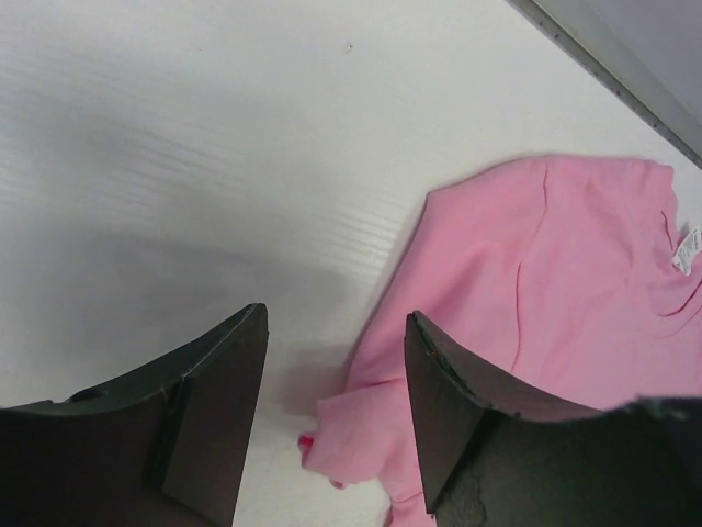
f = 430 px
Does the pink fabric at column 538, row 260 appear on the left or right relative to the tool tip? right
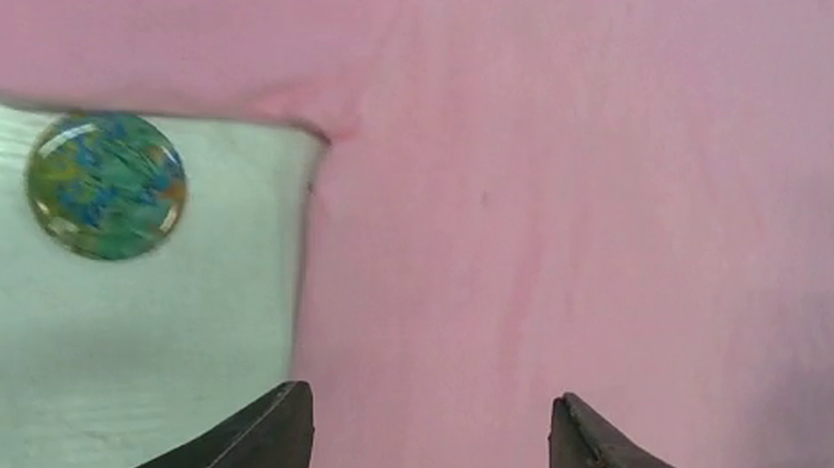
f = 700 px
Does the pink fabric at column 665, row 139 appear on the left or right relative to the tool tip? right
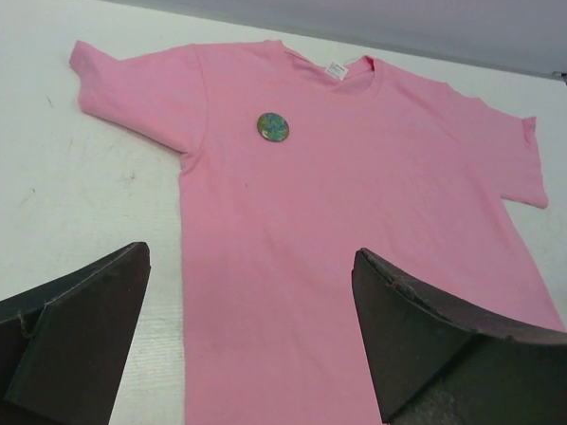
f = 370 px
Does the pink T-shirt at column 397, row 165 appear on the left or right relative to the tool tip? right
